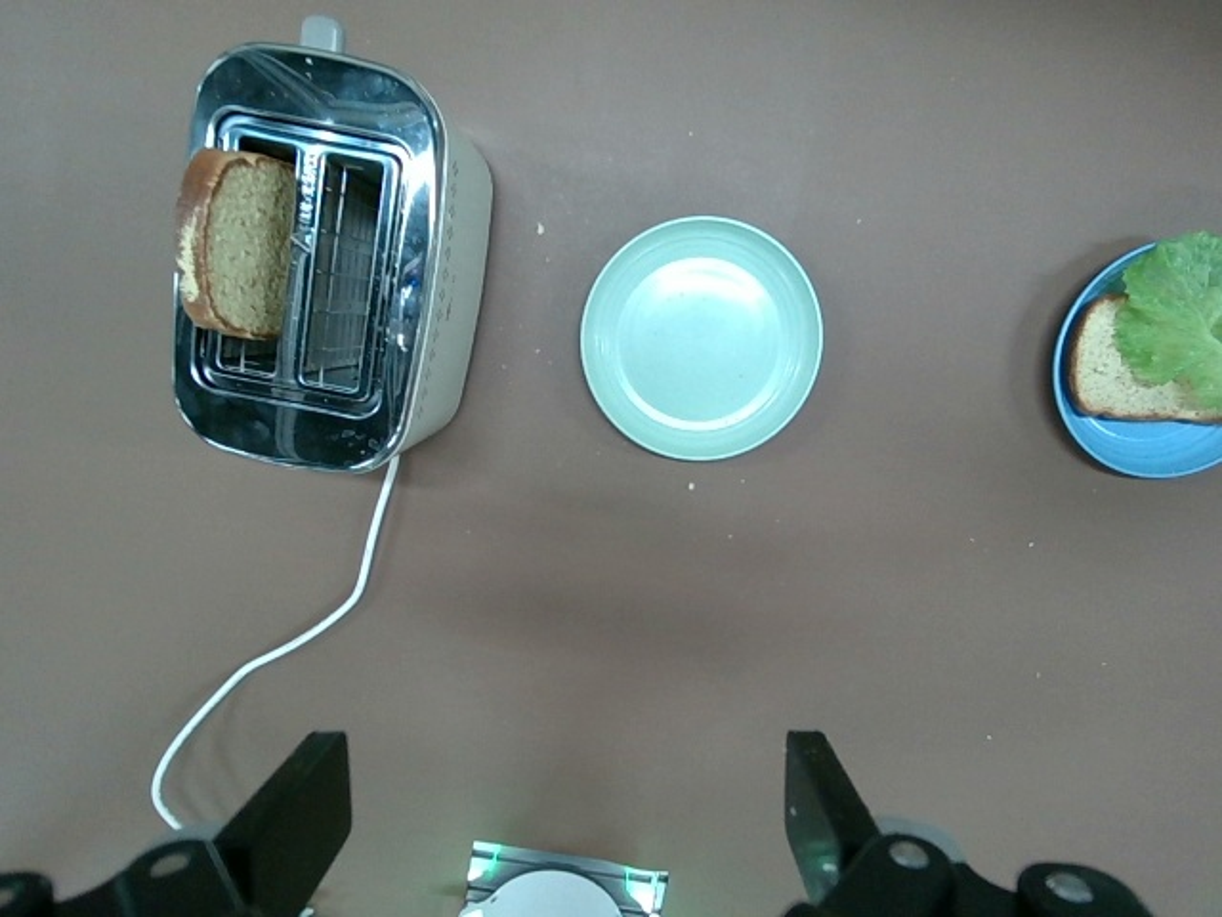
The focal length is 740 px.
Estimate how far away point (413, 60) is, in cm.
58.6
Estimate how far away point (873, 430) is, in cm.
64.1
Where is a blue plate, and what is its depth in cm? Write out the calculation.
Position in the image: (701, 323)
Edges: (701, 216), (701, 459)
Apparent size = 459 − 216 = 243 px
Physical size ≈ 19.7 cm
Distance = focal length × physical size / apparent size = 740 × 19.7 / 243 = 60.0 cm
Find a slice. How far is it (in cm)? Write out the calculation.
Position in the image: (239, 195)
Edges: (223, 330), (241, 151)
Apparent size = √((241 − 223)² + (330 − 151)²) = 180 px
Physical size ≈ 9.9 cm
Distance = focal length × physical size / apparent size = 740 × 9.9 / 180 = 40.7 cm
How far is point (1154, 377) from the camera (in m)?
0.607
